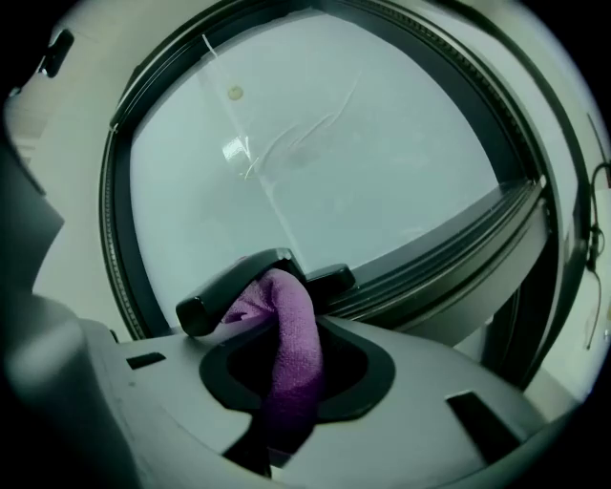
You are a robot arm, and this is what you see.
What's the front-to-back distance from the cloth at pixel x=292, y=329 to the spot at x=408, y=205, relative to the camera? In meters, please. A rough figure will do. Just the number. 0.08
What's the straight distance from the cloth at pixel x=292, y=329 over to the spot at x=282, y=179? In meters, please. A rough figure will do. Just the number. 0.17
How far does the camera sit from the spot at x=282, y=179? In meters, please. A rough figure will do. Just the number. 0.18
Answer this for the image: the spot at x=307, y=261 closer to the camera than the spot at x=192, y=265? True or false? True.
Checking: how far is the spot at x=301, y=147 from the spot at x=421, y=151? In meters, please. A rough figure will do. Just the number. 0.17
